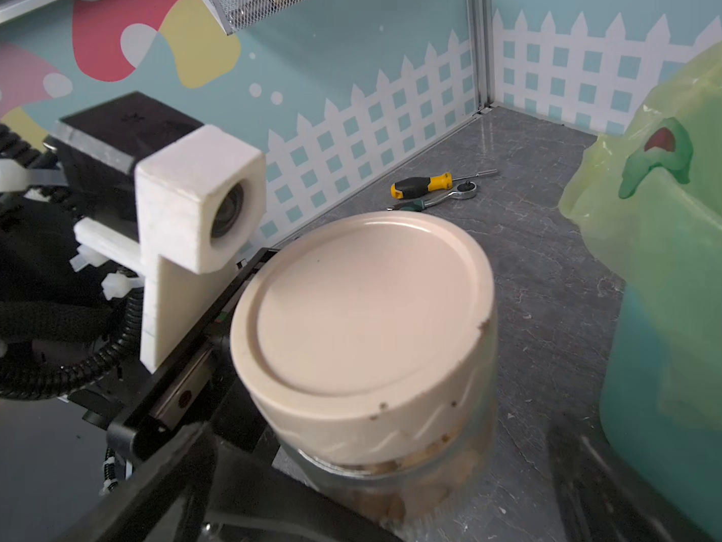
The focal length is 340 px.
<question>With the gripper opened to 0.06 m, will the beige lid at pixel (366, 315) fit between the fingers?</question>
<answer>no</answer>
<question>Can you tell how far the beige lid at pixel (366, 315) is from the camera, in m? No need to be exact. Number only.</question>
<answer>0.10</answer>
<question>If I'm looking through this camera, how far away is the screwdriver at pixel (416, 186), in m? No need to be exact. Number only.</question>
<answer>0.60</answer>
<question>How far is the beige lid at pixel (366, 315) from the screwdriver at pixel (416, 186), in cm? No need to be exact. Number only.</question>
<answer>52</answer>
